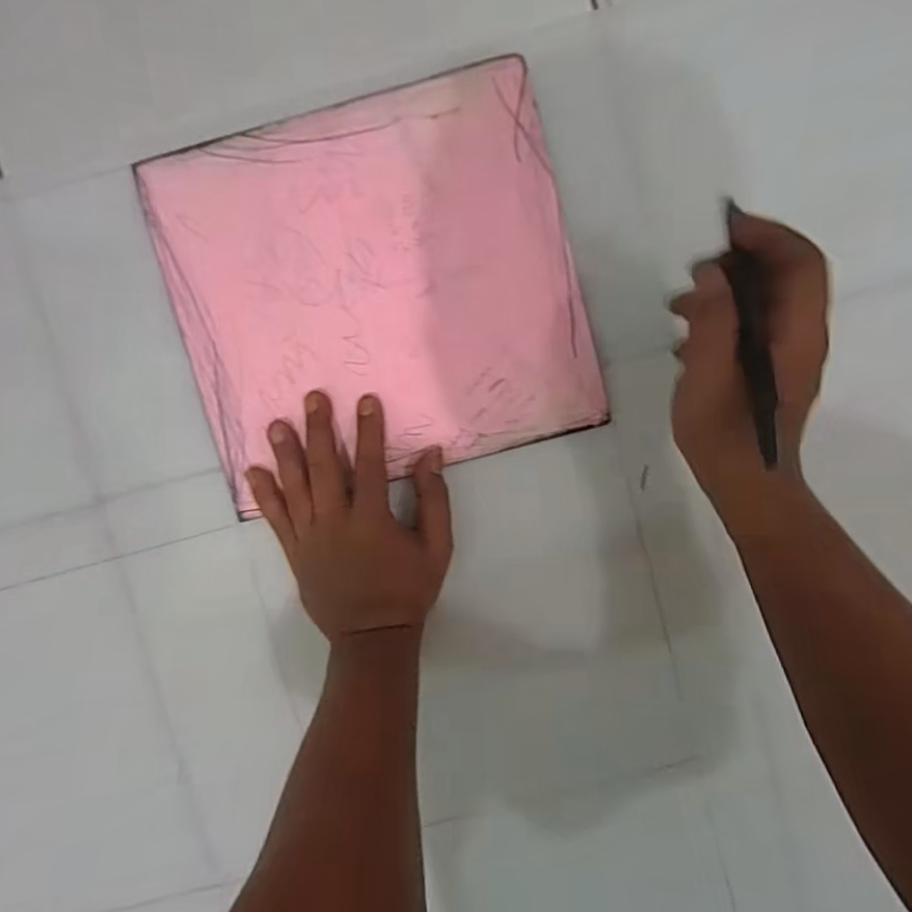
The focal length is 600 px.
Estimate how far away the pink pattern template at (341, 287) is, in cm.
38.9
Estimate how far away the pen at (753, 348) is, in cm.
29.2
